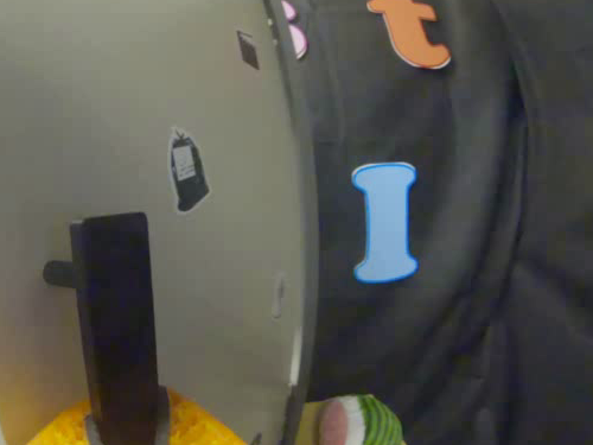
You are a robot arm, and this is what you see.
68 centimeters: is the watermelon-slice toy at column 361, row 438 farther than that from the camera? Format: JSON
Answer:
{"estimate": false}
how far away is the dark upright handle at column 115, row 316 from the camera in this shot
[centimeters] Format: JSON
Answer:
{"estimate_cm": 9.8}
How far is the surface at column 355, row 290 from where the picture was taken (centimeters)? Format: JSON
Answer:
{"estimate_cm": 61.0}
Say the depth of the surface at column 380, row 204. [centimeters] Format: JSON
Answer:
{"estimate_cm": 59.7}
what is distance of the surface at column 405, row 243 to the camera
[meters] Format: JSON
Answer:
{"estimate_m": 0.601}
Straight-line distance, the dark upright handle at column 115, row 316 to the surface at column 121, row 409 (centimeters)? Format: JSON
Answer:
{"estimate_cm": 3.6}
